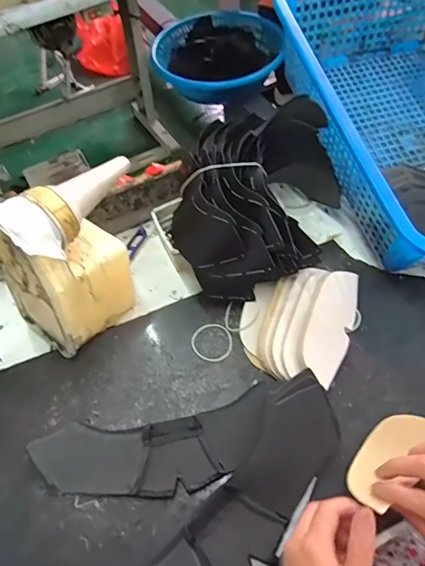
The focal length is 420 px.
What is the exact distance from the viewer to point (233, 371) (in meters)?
0.52

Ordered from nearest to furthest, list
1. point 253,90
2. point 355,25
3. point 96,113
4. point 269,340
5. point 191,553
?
1. point 191,553
2. point 269,340
3. point 355,25
4. point 253,90
5. point 96,113

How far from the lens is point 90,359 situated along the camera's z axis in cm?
54.9

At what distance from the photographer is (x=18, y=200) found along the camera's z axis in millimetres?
439

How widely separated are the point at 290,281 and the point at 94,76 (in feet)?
7.35

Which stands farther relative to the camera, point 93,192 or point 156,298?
point 156,298

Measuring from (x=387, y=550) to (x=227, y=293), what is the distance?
0.36m

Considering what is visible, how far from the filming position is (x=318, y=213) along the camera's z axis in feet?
2.22

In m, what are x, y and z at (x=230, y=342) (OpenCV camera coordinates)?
(0.023, 0.078, 0.545)

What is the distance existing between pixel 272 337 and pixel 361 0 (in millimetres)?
572

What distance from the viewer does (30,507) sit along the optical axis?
456 millimetres

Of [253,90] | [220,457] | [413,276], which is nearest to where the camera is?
[220,457]

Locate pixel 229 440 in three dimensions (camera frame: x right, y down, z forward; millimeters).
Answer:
(19, 177, 471)

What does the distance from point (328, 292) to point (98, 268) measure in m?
0.29

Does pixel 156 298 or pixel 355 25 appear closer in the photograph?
pixel 156 298

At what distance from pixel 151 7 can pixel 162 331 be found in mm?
2177

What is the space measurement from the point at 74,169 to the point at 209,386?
5.190 ft

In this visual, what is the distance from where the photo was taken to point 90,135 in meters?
2.04

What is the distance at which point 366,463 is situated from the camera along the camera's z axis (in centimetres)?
39.9

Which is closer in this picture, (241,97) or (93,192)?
(93,192)

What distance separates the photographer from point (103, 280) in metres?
0.52

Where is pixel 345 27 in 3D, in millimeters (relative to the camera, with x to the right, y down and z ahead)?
(225, -432, 712)

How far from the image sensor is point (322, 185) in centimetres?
63.8
